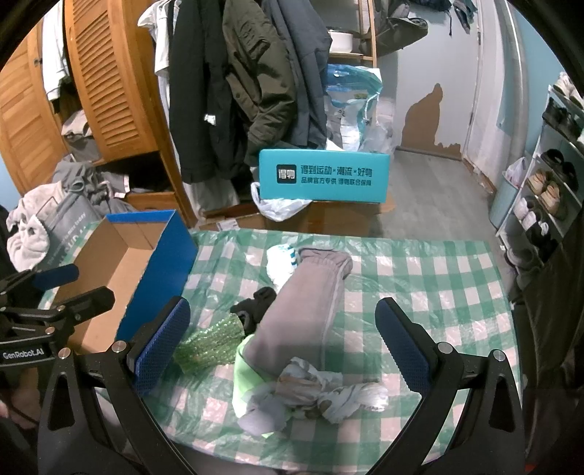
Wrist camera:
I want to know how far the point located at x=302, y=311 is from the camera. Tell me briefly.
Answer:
11 in, roughly.
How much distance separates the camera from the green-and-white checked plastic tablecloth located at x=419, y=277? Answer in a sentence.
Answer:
That's 14 in.
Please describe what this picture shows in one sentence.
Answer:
A gripper is positioned over a checked tablecloth on which several socks or similar pieces of clothing lie beside an open blue box, in a cluttered room with hanging jackets and a shoe rack.
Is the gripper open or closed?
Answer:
It is open.
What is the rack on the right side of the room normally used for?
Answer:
Storing shoes.
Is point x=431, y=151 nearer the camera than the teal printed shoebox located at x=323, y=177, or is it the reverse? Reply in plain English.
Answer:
The teal printed shoebox located at x=323, y=177, by the look of it.
